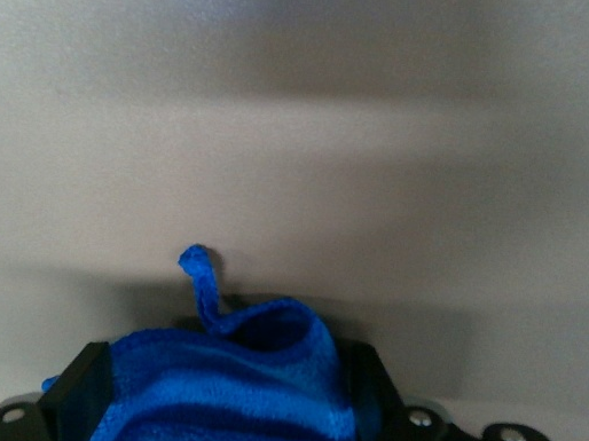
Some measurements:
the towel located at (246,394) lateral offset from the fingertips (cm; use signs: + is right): 0.5
